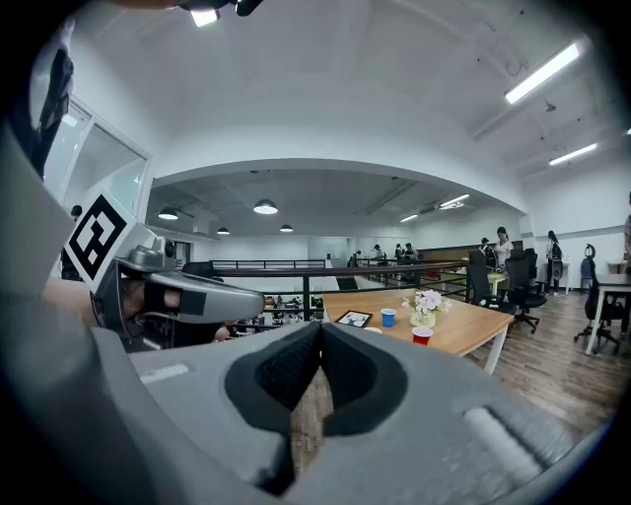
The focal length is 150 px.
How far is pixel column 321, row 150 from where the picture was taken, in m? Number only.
1.5
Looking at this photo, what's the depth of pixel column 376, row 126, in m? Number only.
1.6
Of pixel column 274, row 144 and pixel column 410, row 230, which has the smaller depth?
pixel column 274, row 144
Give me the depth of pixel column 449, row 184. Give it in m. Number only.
1.8
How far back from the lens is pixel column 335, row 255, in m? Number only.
6.4
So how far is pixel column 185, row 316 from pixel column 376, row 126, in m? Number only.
2.4
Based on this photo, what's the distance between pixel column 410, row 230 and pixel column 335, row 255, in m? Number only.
3.7
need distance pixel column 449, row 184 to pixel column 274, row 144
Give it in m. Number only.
2.5
